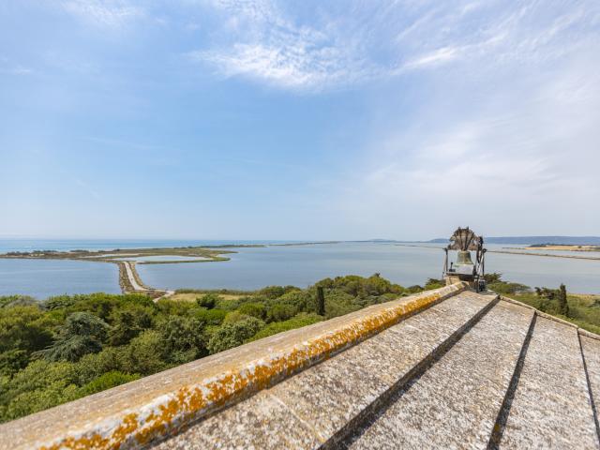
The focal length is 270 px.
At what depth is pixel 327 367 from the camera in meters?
2.71

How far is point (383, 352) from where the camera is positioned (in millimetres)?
3250

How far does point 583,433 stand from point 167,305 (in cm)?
3244

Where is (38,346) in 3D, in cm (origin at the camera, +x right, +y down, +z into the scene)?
(-1752, 815, 1797)

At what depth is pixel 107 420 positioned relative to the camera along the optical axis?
1577mm

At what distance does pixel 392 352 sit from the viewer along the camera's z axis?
3258mm

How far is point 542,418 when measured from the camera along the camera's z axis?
2.80m

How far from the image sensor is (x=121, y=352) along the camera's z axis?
13.7 meters

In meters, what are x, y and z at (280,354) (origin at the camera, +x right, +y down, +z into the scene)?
(-0.18, 1.24, 2.56)

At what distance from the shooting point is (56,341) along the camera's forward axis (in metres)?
16.4

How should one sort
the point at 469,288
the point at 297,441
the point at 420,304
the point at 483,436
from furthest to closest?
1. the point at 469,288
2. the point at 420,304
3. the point at 483,436
4. the point at 297,441

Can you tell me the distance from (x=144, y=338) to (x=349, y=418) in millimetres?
17178

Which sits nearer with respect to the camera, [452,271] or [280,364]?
[280,364]

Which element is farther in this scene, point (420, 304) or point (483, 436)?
point (420, 304)

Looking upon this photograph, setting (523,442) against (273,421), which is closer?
(273,421)

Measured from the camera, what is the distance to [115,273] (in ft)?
248

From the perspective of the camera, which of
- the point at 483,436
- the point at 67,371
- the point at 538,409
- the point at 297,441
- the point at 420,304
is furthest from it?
the point at 67,371

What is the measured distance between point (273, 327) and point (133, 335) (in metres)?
11.0

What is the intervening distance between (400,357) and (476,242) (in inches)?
286

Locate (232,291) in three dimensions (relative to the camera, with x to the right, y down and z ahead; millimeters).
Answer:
(-12727, 12549, 50844)

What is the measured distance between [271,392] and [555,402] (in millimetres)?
3446

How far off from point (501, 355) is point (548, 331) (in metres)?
3.21

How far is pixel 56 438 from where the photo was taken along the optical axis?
1.43 m
